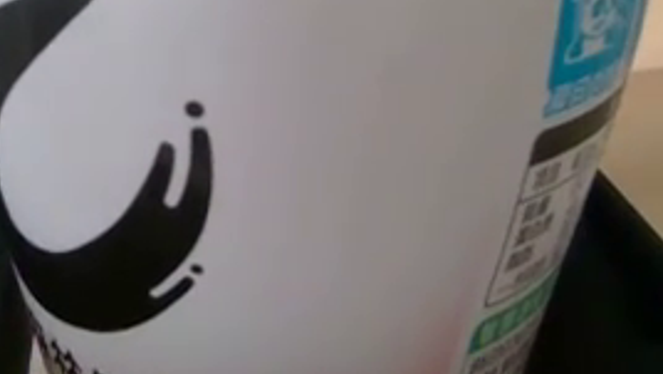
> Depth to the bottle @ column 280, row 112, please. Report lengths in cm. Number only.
6
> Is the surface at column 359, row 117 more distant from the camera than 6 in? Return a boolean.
false
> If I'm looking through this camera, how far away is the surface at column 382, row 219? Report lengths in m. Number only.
0.07
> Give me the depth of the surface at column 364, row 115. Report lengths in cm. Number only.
6
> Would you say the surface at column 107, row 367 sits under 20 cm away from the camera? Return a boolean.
true
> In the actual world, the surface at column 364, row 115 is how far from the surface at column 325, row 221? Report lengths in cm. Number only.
1
